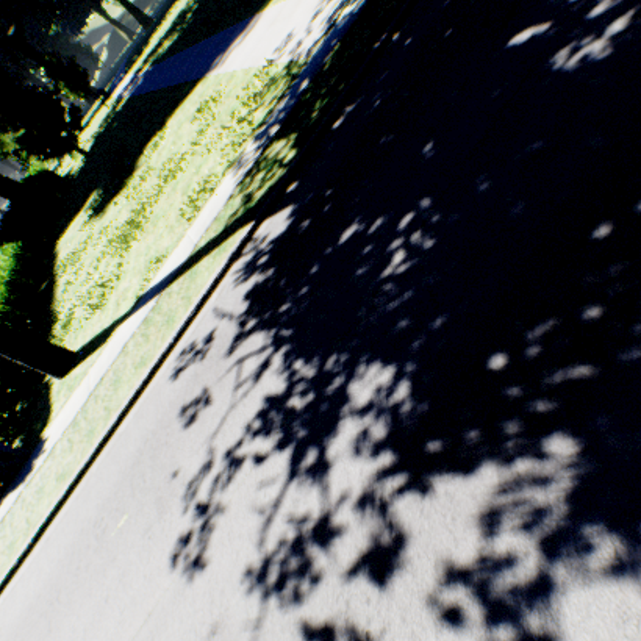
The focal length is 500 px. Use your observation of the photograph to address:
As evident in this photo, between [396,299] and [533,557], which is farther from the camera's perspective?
[396,299]

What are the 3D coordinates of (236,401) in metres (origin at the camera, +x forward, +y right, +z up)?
(7.19, -1.10, -1.11)

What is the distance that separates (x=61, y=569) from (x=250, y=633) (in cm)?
533

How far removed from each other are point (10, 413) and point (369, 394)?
45.4 feet

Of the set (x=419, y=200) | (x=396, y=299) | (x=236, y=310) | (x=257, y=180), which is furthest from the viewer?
(x=257, y=180)

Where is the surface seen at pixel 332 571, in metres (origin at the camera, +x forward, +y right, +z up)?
(4.51, 0.13, -2.23)

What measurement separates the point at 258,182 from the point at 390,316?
6.06 m

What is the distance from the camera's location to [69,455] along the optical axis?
10906mm

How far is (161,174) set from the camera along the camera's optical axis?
18.6 metres

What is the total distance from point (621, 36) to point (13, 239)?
1267 inches

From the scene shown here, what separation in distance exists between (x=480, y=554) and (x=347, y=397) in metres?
2.27

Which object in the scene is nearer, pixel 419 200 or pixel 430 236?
pixel 430 236

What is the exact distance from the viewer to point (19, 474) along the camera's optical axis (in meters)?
12.9

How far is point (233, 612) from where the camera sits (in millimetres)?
5241

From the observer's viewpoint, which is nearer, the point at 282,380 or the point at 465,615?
the point at 465,615

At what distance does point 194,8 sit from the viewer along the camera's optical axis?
136 ft

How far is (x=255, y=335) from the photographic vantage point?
25.3ft

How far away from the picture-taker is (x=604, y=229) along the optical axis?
395cm

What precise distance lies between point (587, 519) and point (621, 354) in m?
1.19

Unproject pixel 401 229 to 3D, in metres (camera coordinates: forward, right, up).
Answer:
(6.18, 1.04, 1.15)

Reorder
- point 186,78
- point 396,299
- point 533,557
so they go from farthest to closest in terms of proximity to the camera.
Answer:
point 186,78
point 396,299
point 533,557

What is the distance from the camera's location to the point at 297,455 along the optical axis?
5625 mm

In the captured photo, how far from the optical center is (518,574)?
3.27 m
